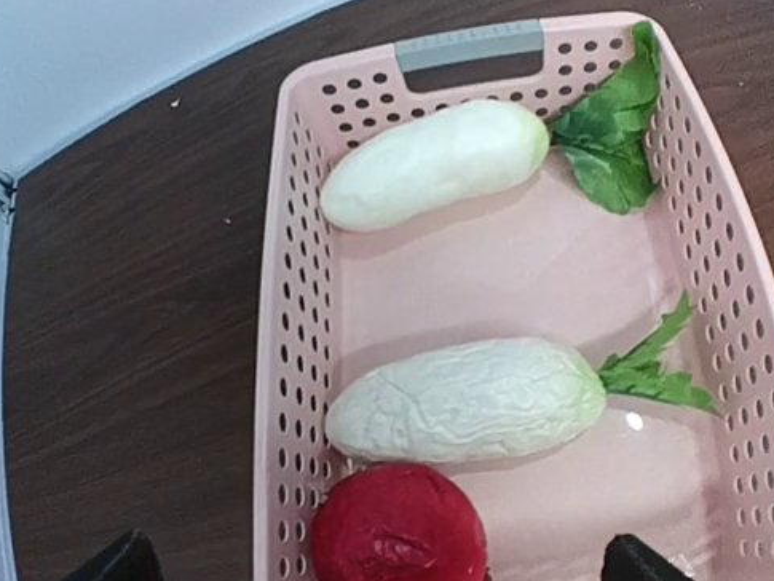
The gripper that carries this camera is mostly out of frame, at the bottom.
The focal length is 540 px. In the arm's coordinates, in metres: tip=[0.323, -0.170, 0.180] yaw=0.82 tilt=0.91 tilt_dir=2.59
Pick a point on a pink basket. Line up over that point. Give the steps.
Pink basket: pixel (529, 260)
Going straight down, the gripper lands at: (446, 557)
Gap right in the picture ~ 0.044 m
Gap up in the picture ~ 0.151 m
Picture right, in the arm's axes = (cos(yaw), sin(yaw)) = (cos(0.82), sin(0.82)) = (0.682, 0.731)
Picture up, in the arm's axes = (-sin(yaw), cos(yaw)) = (-0.731, 0.682)
Move = gap right * picture right + gap up * picture up = 0.044 * (0.682, 0.731) + 0.151 * (-0.731, 0.682) = (-0.080, 0.135) m
Target = tip + move = (0.323, -0.170) + (-0.080, 0.135) = (0.243, -0.035) m
Distance to move = sqrt((-0.080)**2 + 0.135**2) = 0.157 m
Lined up before moving (within 0.02 m)? 0.157 >= 0.02, so no
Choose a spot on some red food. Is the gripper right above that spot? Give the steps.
Red food: pixel (398, 533)
Going straight down, the gripper lands at: (446, 557)
Gap right in the picture ~ -0.017 m
Gap up in the picture ~ 0.009 m
Picture right, in the arm's axes = (cos(yaw), sin(yaw)) = (cos(0.82), sin(0.82)) = (0.682, 0.731)
Picture up, in the arm's axes = (-sin(yaw), cos(yaw)) = (-0.731, 0.682)
Move = gap right * picture right + gap up * picture up = -0.017 * (0.682, 0.731) + 0.009 * (-0.731, 0.682) = (-0.018, -0.006) m
Target = tip + move = (0.323, -0.170) + (-0.018, -0.006) = (0.305, -0.176) m
Distance to move = sqrt((-0.018)**2 + (-0.006)**2) = 0.019 m
Lined up (within 0.02 m)? 0.019 < 0.02, so yes
